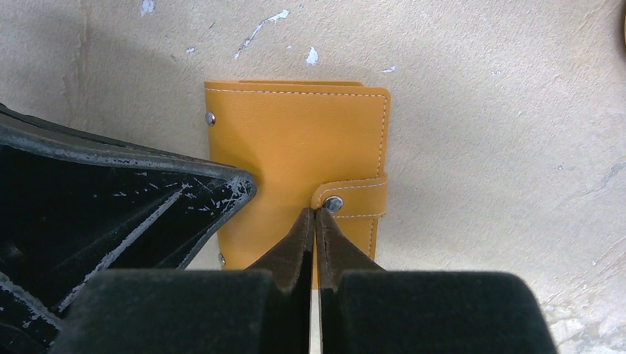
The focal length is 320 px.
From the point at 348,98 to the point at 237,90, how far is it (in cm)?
4.7

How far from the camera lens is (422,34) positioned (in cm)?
14.7

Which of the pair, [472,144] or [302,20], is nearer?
[302,20]

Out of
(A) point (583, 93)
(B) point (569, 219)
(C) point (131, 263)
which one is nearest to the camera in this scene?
(C) point (131, 263)

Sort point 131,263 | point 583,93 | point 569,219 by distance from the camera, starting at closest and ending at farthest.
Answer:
point 131,263 < point 583,93 < point 569,219

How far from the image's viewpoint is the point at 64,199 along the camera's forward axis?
8.5cm

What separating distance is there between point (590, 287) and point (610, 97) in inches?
5.10

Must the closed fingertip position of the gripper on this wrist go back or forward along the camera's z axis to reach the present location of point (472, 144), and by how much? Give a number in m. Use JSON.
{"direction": "forward", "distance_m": 0.020}

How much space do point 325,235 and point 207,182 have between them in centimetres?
4.9

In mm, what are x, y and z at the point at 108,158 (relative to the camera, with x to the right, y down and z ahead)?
(-57, -6, 86)

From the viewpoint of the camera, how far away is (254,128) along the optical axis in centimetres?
13.8

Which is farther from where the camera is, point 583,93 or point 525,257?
point 525,257

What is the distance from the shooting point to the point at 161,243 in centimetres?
11.1

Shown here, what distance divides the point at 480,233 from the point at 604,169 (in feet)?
0.264

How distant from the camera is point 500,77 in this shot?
0.159 m

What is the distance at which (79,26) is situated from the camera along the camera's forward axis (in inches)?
5.12

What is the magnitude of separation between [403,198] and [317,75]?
0.080 m

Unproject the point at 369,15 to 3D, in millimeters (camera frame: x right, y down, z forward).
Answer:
(22, -75, 142)

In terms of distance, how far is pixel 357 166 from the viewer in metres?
0.147

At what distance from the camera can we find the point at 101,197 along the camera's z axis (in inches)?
3.62

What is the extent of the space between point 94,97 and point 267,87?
0.257 feet

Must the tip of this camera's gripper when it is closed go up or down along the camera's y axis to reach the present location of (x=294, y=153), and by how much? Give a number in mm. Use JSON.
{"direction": "up", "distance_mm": 28}

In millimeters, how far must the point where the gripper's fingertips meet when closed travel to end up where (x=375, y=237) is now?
36

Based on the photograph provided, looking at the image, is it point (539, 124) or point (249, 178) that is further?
point (539, 124)

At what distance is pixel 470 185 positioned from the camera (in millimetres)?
178

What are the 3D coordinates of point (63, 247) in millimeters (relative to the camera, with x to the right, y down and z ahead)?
(-71, 18, 88)

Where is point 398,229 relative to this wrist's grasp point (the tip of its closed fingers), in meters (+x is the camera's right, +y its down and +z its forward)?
(0.047, 0.012, 0.032)
